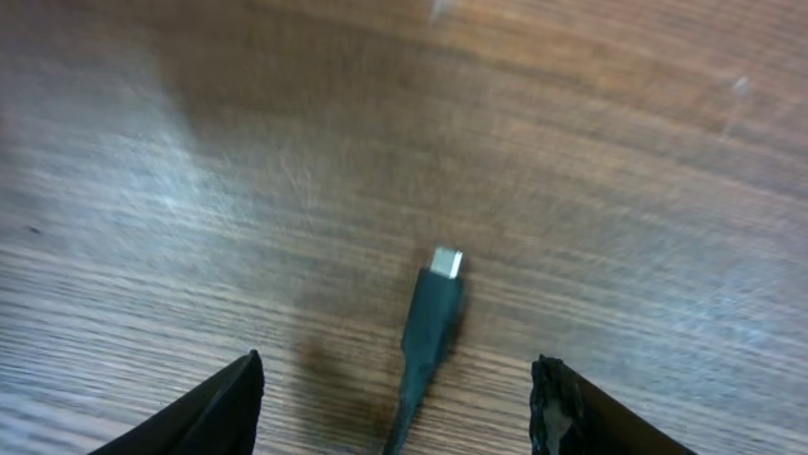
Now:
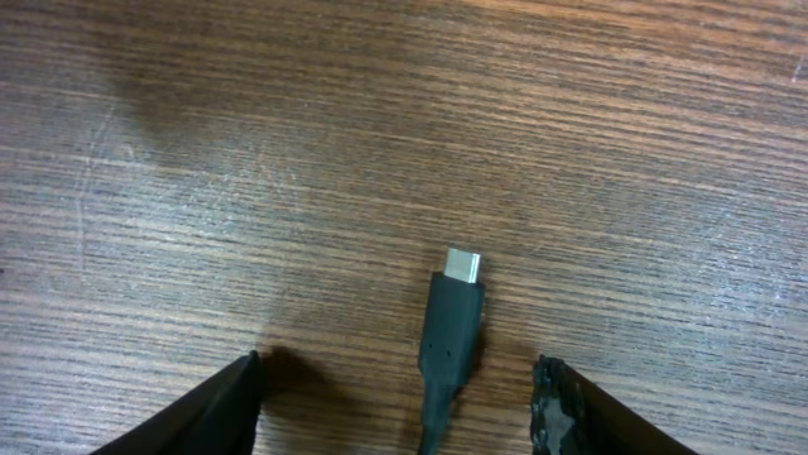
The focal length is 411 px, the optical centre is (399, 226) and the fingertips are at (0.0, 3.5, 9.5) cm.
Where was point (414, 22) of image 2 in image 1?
[423, 58]
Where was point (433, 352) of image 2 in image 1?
[415, 336]
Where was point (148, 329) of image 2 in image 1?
[164, 296]
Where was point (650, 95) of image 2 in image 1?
[611, 137]
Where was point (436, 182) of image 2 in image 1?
[430, 192]
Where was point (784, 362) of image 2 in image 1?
[706, 369]
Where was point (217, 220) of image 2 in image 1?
[238, 206]
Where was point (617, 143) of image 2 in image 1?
[583, 174]
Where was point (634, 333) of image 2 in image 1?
[584, 334]
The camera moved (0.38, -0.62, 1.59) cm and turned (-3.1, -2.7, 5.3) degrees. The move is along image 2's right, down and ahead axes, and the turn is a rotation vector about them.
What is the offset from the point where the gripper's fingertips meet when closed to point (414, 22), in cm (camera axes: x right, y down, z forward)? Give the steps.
In image 1: (423, 58)
Lens distortion: small
Without the rotation = (423, 58) rotated by (3.1, 2.7, -5.3) degrees = (426, 28)
Parallax in x = 426 - 414 = 12 px
Pixels from centre = 426 - 399 = 27 px
Depth = (focal length · move right - pixels from centre · move ahead) / parallax = (411 · 0.38 - 27 · 1.59) / 12 = (156.18 - 42.93) / 12 = 113.25 / 12 = 9.4 cm
Right of the camera = (x - centre x) · depth / focal length = (414 - 399) · 9.4 / 411 = 0.3 cm
Down from the camera = (y - centre y) · depth / focal length = (22 - 226) · 9.4 / 411 = -4.7 cm
Offset = (right, down, depth) - fingertips = (0.3, -4.7, 9.4) - (0.0, 3.5, 9.5) = (0.3, -8.2, -0.1) cm
Between the fingers? no
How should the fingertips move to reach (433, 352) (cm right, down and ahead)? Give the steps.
In image 1: (415, 336)
Lens distortion: small
Without the rotation = (415, 336) rotated by (3.1, 2.7, -5.3) degrees = (443, 310)
Parallax in y = 310 - 352 = -42 px
Pixels from centre = 310 - 226 = 84 px
Depth = (focal length · move down - pixels from centre · move ahead) / parallax = (411 · (-0.62) - 84 · 1.59) / (-42) = (-254.82 - 133.56) / (-42) = -388.38 / (-42) = 9.2 cm
Right of the camera = (x - centre x) · depth / focal length = (433 - 399) · 9.2 / 411 = 0.8 cm
Down from the camera = (y - centre y) · depth / focal length = (352 - 226) · 9.2 / 411 = 2.8 cm
Offset = (right, down, depth) - fingertips = (0.8, 2.8, 9.2) - (0.0, 3.5, 9.5) = (0.8, -0.7, -0.3) cm
Between the fingers? yes
